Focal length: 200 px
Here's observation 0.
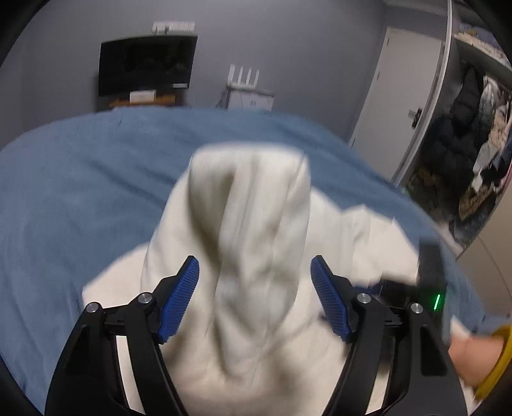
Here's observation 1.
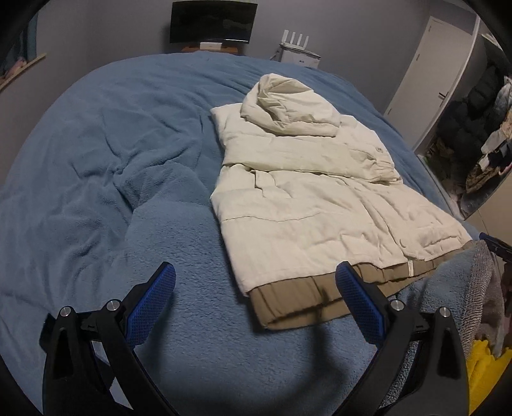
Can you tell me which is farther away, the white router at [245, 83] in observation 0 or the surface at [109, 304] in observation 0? the white router at [245, 83] in observation 0
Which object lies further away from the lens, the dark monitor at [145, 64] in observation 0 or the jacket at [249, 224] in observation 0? the dark monitor
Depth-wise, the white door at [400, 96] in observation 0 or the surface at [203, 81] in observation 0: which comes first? the surface at [203, 81] in observation 0
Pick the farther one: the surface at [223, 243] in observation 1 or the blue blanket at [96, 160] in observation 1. the blue blanket at [96, 160] in observation 1
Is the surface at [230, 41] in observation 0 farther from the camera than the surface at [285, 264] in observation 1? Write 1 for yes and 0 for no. 1
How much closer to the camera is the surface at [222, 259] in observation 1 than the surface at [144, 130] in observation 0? 314 millimeters
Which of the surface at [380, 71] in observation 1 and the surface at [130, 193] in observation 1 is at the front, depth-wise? the surface at [130, 193] in observation 1
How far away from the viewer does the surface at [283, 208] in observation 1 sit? 174 millimeters
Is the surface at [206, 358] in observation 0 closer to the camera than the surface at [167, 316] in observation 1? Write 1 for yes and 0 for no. 0
